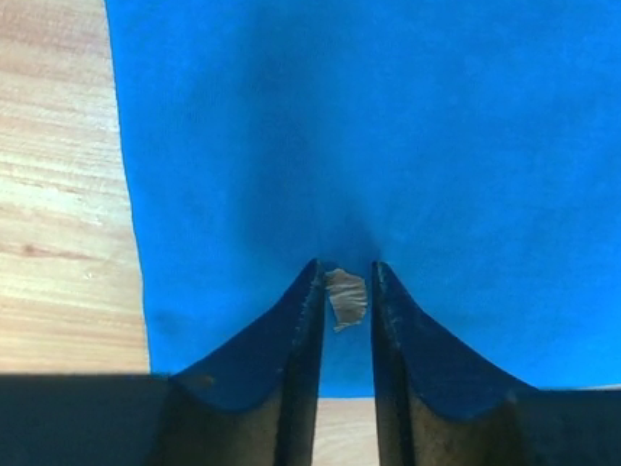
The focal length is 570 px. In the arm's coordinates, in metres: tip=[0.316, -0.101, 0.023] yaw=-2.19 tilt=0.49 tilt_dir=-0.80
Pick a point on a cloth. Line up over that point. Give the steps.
Cloth: pixel (458, 68)
Going straight down, the gripper lands at: (347, 279)
Gap right in the image ≈ 0.024 m
Gap up in the image ≈ 0.055 m
Image right, in the arm's axes = (cos(yaw), sin(yaw)) = (cos(-2.19), sin(-2.19)) = (-0.580, -0.814)
Image up, in the arm's axes = (-sin(yaw), cos(yaw)) = (0.814, -0.580)
Move = gap right × image right + gap up × image up = 0.024 × (-0.580, -0.814) + 0.055 × (0.814, -0.580) = (0.031, -0.051) m
Target = tip + move = (0.316, -0.101) + (0.031, -0.051) = (0.347, -0.152) m
Length of the move = √(0.031² + (-0.051)²) = 0.060 m
Already lined up (within 0.02 m)? 0.060 ≥ 0.02, so no
